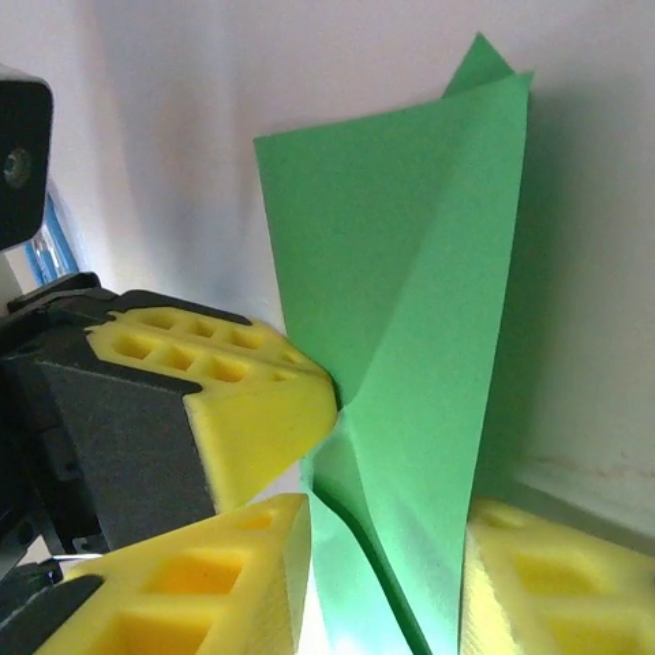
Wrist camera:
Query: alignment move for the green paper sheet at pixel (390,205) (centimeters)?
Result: 0.2 centimetres right, 4.6 centimetres up
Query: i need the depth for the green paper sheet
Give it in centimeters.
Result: 10.6 centimetres
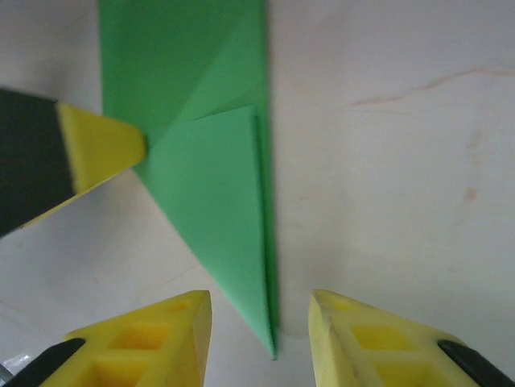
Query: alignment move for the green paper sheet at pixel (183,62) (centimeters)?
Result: 3.4 centimetres left, 6.1 centimetres up
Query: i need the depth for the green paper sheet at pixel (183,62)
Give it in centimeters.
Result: 13.9 centimetres
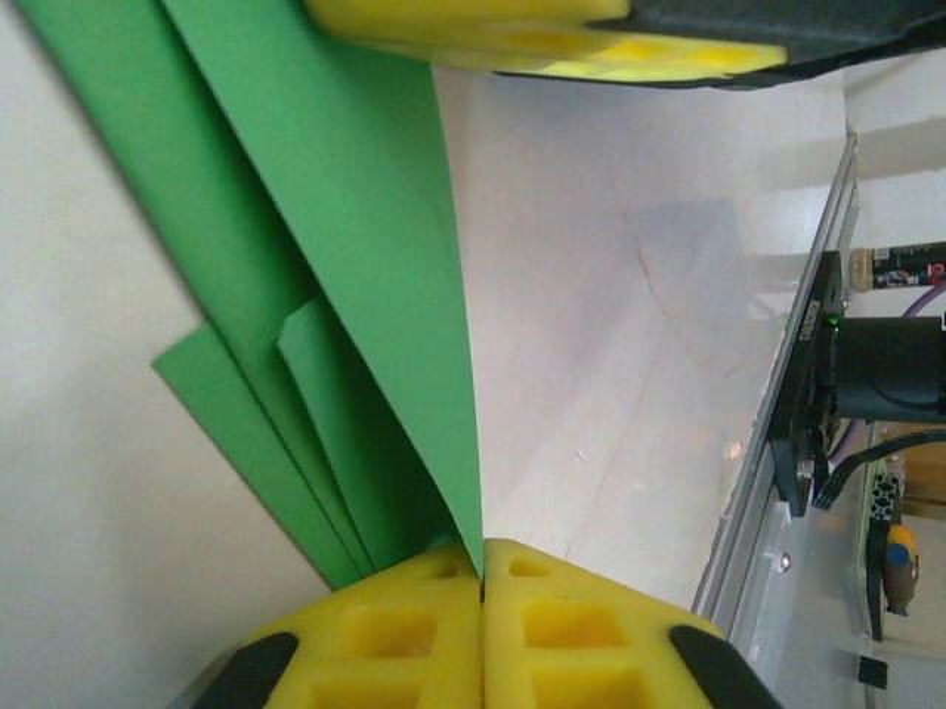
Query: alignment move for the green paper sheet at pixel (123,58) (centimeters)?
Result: 3.6 centimetres left, 7.4 centimetres up
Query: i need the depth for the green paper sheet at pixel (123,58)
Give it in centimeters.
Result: 5.7 centimetres
